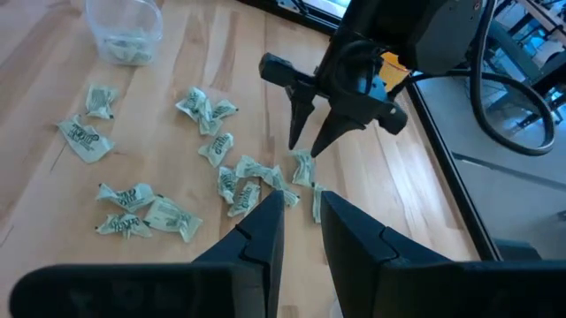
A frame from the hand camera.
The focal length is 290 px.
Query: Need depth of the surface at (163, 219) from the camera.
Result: about 0.28 meters
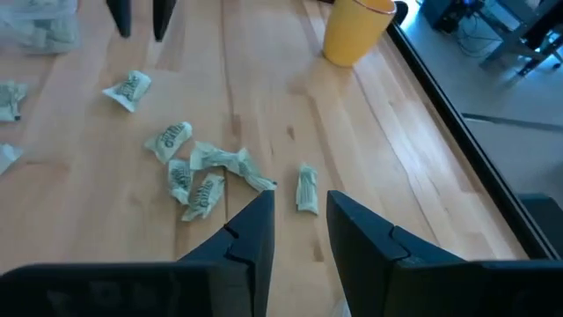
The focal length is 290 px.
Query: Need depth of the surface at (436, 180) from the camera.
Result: about 0.37 meters
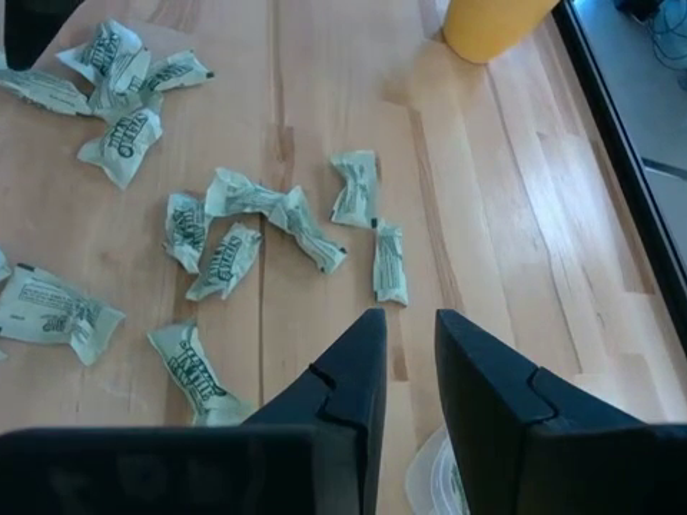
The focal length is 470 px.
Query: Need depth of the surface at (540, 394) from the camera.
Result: about 0.07 meters
